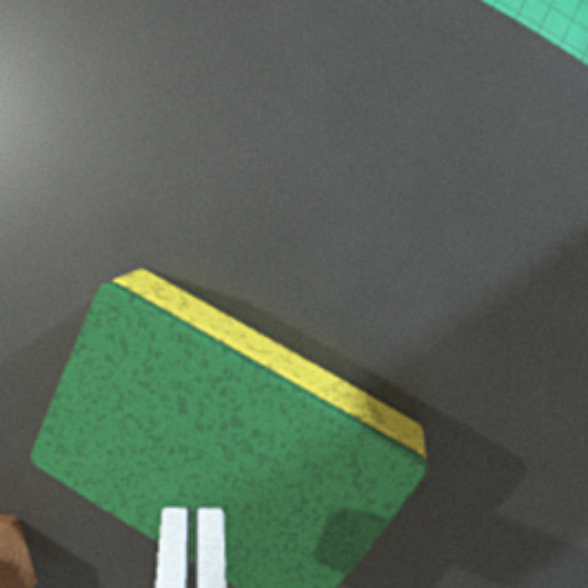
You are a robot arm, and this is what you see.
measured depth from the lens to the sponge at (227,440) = 16.1 centimetres
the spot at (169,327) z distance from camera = 15.7 centimetres
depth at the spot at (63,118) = 17.9 centimetres
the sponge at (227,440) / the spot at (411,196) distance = 8.5 centimetres
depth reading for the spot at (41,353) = 19.6 centimetres
